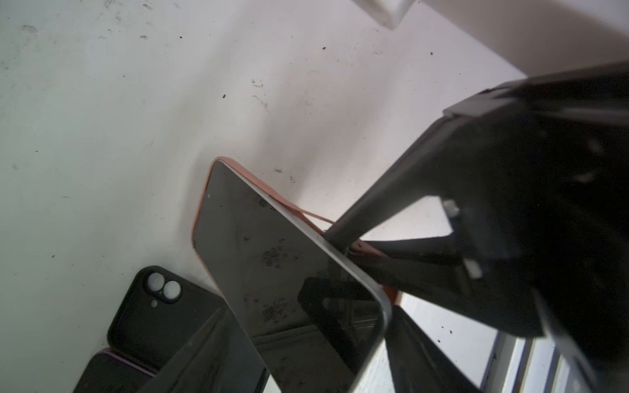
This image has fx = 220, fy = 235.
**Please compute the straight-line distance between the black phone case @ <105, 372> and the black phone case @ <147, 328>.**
About 0.04 m

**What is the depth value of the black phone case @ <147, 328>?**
About 0.21 m

